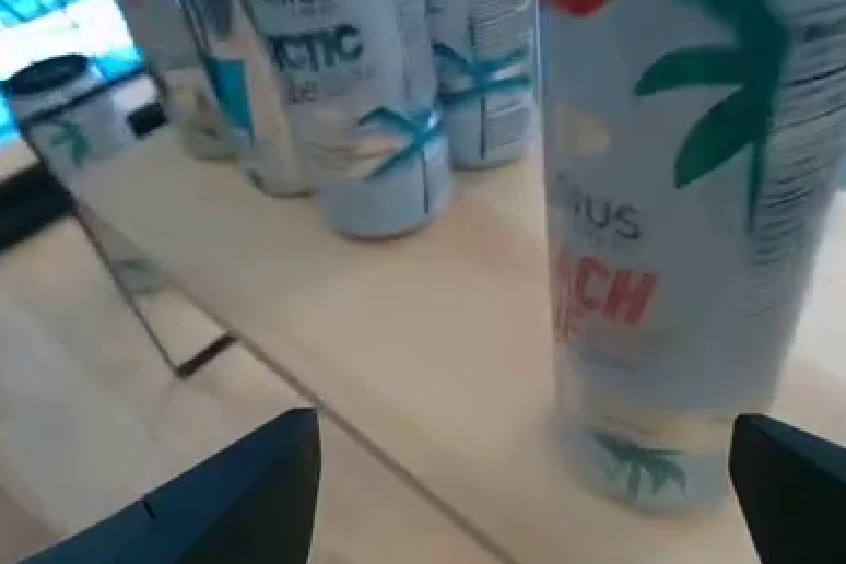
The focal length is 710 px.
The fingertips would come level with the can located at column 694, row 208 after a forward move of 0.9 inches.
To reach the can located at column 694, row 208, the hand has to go right.
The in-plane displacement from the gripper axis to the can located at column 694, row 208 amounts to 1.0 inches to the right and 1.2 inches up.
